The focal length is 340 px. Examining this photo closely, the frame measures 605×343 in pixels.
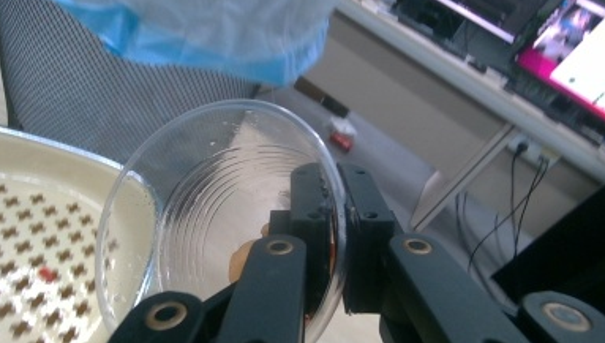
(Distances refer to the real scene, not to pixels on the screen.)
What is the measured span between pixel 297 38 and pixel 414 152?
4.822 ft

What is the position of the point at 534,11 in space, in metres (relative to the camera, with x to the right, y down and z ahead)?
(1.006, -0.693, 1.493)

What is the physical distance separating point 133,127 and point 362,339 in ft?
0.944

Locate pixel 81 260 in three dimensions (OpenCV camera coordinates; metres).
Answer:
(-0.114, 0.046, 0.174)

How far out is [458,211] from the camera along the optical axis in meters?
2.086

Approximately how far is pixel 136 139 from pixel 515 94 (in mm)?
1662

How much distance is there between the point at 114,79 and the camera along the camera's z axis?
0.687 ft

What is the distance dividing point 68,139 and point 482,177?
1.566m

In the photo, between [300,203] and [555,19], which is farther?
[555,19]

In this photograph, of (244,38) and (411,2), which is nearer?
(244,38)

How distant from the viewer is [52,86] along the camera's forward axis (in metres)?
0.214

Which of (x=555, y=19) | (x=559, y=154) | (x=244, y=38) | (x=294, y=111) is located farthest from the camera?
(x=294, y=111)

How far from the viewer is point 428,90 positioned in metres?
1.459

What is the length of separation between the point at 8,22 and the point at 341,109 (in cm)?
214.3

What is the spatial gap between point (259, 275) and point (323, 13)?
0.216 meters

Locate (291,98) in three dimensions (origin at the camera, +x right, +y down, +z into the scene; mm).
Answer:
(-73, -467, 2200)

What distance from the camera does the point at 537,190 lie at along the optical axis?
4.555 feet

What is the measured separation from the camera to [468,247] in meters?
1.846

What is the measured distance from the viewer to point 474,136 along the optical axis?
144.7cm

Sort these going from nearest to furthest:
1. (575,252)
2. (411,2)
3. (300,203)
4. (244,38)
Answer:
(300,203) → (244,38) → (575,252) → (411,2)

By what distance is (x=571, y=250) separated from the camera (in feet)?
3.720

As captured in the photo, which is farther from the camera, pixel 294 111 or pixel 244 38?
pixel 294 111

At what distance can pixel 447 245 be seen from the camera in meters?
1.764
